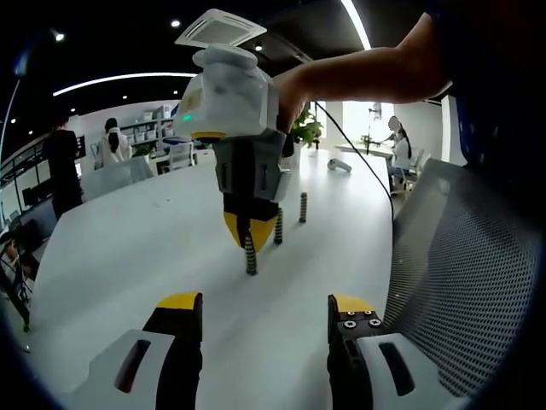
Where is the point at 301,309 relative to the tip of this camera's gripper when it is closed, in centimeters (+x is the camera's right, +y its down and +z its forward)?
(3.0, 4.6, 5.6)

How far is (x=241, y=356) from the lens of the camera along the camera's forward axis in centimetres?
12.1

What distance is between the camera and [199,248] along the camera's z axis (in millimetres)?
279

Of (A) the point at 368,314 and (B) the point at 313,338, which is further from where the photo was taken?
(B) the point at 313,338

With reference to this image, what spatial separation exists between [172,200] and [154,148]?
13.496ft

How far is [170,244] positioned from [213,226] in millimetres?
96

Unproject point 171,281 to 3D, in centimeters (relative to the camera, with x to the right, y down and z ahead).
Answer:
(-13.3, 9.4, 20.5)

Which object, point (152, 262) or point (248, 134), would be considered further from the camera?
point (152, 262)

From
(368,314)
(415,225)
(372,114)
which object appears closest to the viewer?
(368,314)

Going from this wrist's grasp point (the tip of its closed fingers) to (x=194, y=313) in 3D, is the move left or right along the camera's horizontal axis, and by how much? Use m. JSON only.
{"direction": "left", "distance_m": 0.044}

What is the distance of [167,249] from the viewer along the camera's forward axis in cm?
27.2

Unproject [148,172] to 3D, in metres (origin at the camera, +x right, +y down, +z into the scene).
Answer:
(-0.797, -0.251, 0.974)

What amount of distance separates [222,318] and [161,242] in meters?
0.210

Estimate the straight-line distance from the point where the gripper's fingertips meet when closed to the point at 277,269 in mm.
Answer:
119

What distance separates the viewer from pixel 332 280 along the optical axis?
0.207 metres

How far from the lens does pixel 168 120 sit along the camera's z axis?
3575 mm

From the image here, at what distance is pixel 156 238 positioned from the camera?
0.304 m

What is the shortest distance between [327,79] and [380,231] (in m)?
0.283

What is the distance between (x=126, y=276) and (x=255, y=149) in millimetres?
263

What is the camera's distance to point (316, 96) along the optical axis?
17.9 cm

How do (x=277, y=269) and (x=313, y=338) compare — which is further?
(x=277, y=269)

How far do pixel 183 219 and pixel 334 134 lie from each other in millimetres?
4804

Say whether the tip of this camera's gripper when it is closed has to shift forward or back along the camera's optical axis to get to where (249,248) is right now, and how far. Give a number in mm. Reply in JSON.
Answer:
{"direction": "forward", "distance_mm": 92}

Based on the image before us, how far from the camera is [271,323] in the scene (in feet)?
0.513

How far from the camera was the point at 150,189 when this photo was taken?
0.678 metres

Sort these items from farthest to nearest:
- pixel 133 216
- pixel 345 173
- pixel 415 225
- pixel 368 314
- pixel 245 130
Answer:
pixel 345 173 → pixel 133 216 → pixel 415 225 → pixel 245 130 → pixel 368 314

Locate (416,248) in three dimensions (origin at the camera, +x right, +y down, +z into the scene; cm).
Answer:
(22.7, 5.8, 20.8)
